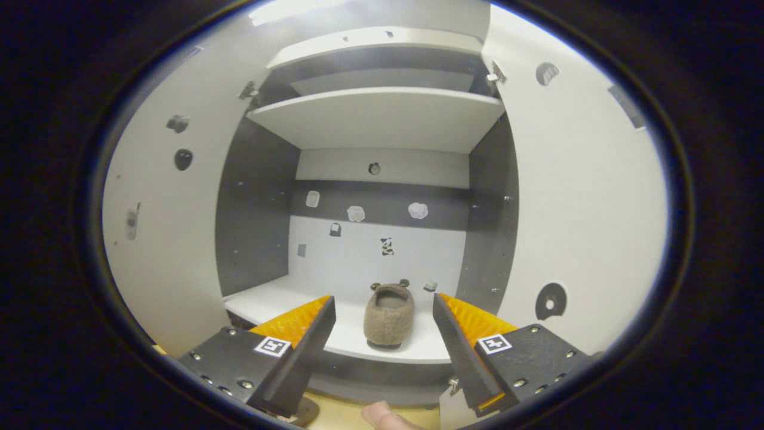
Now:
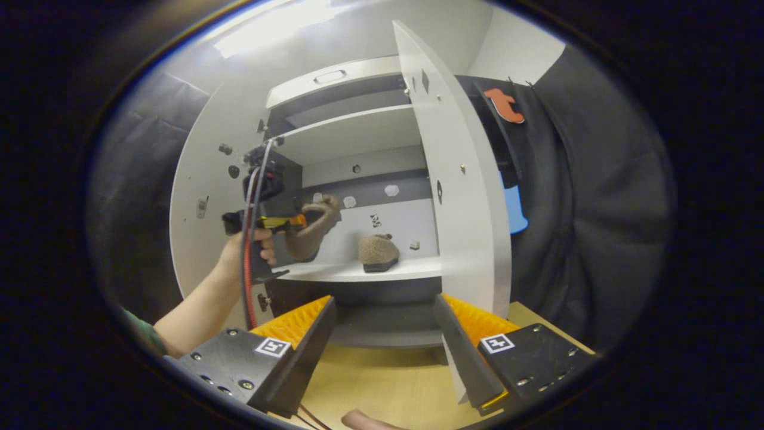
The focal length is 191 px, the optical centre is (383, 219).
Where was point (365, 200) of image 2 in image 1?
[378, 216]
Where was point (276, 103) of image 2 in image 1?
[281, 62]
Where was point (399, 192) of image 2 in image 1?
[427, 215]
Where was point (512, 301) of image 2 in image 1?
hidden
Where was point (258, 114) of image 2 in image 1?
[249, 75]
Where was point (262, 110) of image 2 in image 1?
[258, 71]
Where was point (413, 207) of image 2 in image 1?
[441, 239]
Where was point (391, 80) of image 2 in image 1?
[458, 58]
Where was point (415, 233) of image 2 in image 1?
[435, 272]
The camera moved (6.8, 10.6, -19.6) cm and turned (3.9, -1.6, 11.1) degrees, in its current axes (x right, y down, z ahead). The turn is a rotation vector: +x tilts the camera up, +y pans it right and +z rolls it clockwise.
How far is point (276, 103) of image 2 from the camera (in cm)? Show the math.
Same point in image 1: (281, 62)
Lens distortion: too large to triangulate
Estimated depth ≈ 46.9 cm
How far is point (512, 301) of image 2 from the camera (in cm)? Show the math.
Same point in image 1: hidden, so can't triangulate
Estimated depth ≈ 65.8 cm
